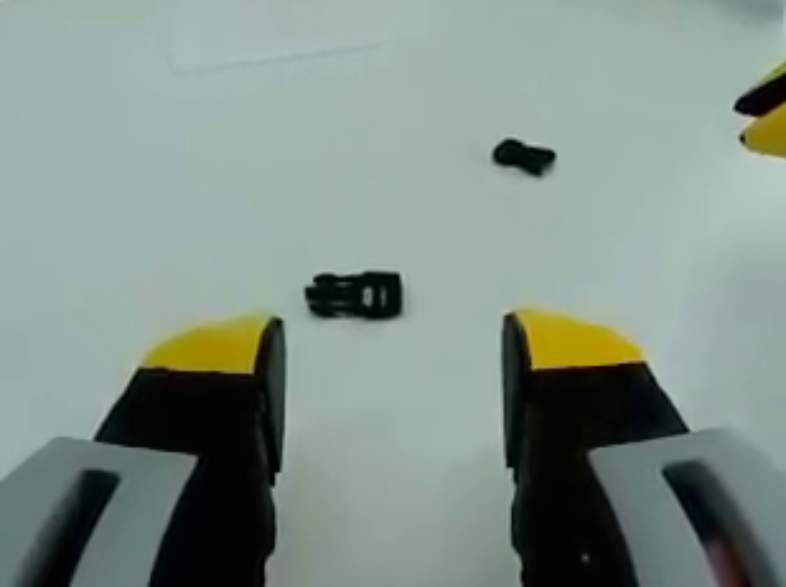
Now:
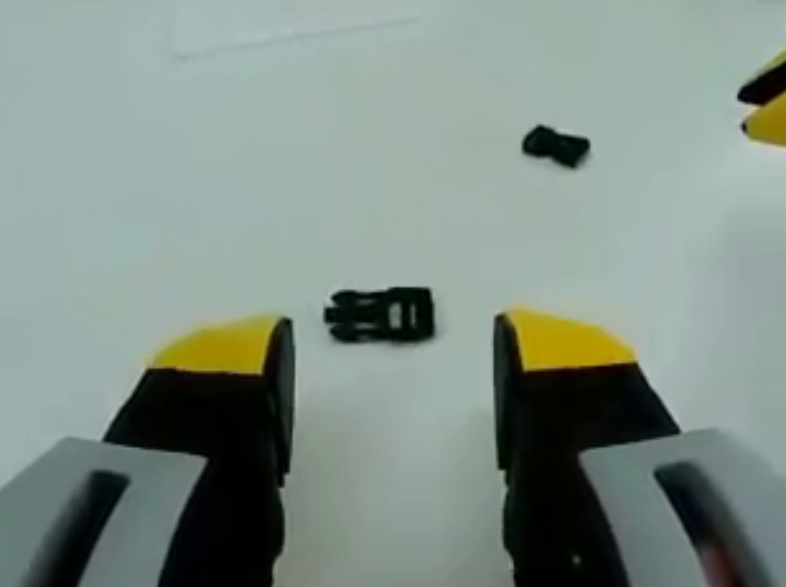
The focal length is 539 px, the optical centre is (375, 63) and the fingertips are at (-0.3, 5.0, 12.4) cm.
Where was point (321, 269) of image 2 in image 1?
[304, 258]
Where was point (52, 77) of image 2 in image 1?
[56, 86]
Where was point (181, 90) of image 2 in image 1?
[180, 100]
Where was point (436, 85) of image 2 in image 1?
[421, 101]
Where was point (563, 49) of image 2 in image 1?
[545, 71]
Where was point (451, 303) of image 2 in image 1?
[421, 293]
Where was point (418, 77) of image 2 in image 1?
[405, 94]
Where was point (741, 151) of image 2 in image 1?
[730, 167]
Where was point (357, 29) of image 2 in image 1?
[349, 48]
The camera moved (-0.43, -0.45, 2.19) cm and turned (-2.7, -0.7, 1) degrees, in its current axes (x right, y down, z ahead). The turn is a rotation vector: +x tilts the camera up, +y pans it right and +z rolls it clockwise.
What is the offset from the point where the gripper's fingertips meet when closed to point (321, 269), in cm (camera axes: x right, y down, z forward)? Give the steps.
Same point in image 1: (304, 258)
Lens distortion: small
Without the rotation = (304, 258) rotated by (2.7, 0.7, -1) degrees = (315, 231)
Shift in y = 231 − 269 = -38 px
Pixels from centre = 231 − 63 = 168 px
Depth = (focal length × move down − pixels from centre × move ahead) / shift = (539 × (-0.45) − 168 × 2.19) / (-38) = (-242.55 − 367.92) / (-38) = -610.47 / (-38) = 16.1 cm
Right of the camera ≈ -1.7 cm
Down from the camera ≈ 6.5 cm
From the fingertips = (right, down, depth) − fingertips = (-1.7, 6.5, 16.1) − (-0.3, 5.0, 12.4) = (-1.4, 1.5, 3.7) cm
If I closed now, would that point be between the fingertips? no
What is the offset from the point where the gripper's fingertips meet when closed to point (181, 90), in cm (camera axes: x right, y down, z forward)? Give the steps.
Same point in image 1: (180, 100)
Lens distortion: too large to triangulate
Depth ≈ 28.1 cm
Right of the camera ≈ -10.6 cm
Down from the camera ≈ 1.4 cm
From the fingertips = (right, down, depth) − fingertips = (-10.6, 1.4, 28.1) − (-0.3, 5.0, 12.4) = (-10.3, -3.6, 15.7) cm
If I closed now, would that point be between the fingertips? no
